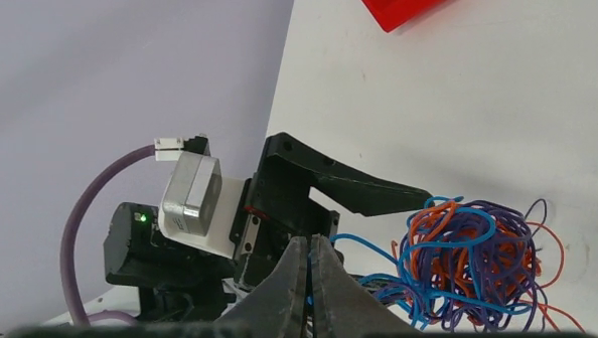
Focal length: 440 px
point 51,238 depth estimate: 79 cm
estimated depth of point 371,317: 8 cm
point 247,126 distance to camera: 92 cm
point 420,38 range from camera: 56 cm
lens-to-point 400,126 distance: 57 cm
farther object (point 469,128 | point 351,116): point 351,116
